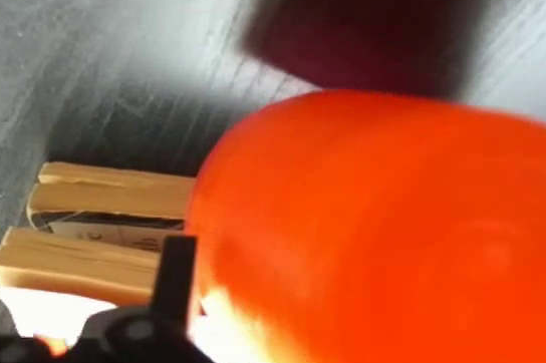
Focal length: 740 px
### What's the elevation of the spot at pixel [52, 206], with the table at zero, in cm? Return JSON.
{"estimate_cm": 1.9}

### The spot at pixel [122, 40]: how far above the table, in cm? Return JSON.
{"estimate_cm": 0.0}

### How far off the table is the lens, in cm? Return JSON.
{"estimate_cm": 16.3}

